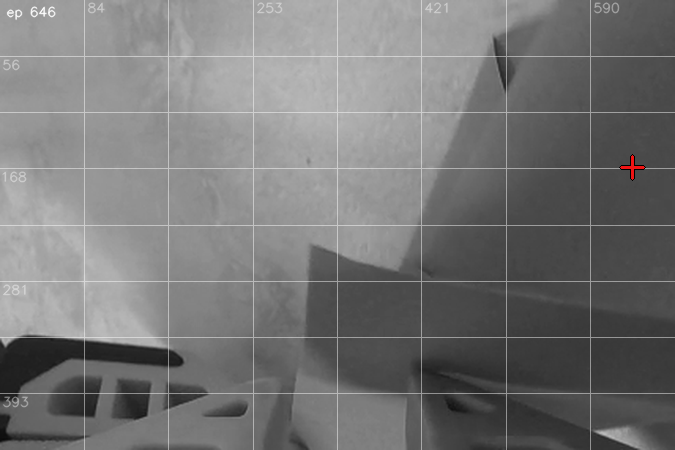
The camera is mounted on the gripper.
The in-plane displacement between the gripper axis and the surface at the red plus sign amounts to 1.3 inches right and 1.6 inches up.
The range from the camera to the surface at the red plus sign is 2.9 inches.
